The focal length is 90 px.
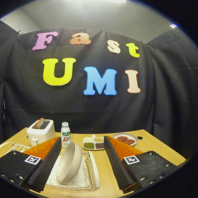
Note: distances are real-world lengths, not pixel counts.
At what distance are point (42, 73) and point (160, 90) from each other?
1.28 meters

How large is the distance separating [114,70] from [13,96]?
1.04 meters

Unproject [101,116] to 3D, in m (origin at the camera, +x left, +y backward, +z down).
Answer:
(-0.026, -0.798, 0.182)

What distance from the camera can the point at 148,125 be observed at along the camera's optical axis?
0.89m

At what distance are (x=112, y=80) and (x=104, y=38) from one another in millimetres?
642

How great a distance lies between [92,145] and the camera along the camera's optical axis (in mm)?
425

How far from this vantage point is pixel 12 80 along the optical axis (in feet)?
1.78

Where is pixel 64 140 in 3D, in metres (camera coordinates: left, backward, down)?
(0.158, -0.361, 0.226)

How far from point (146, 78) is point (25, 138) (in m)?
1.31

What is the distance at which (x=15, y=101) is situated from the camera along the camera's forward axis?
563mm

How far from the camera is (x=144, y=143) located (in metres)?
0.46

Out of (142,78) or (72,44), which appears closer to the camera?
(72,44)

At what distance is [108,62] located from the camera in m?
0.86

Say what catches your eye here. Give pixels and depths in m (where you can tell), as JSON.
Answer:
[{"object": "wooden table", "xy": [153, 148]}, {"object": "cream plate", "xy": [70, 163]}, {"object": "small bottle", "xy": [65, 134], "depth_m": 0.361}, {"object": "white wire dish rack", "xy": [92, 170]}, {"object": "white toaster", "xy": [41, 132], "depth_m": 0.292}]

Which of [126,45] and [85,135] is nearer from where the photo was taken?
[85,135]

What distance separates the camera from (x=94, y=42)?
0.83 meters

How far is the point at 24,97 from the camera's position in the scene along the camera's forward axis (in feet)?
1.96
